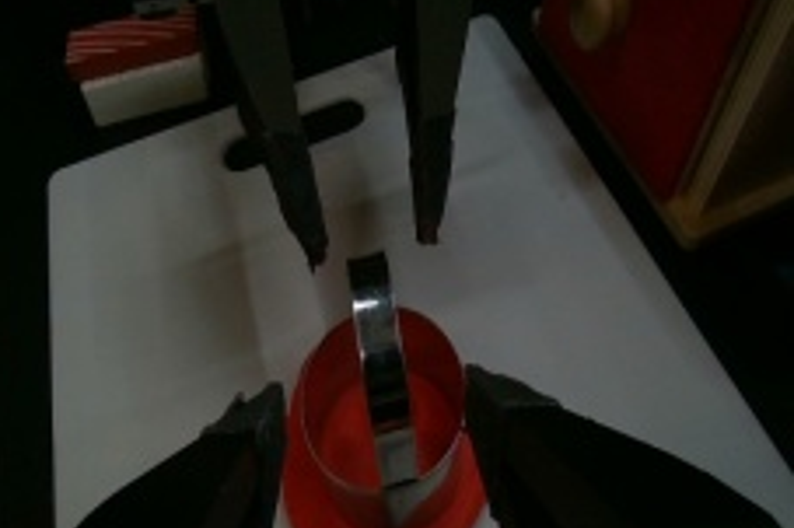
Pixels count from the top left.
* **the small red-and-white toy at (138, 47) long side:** 69 mm
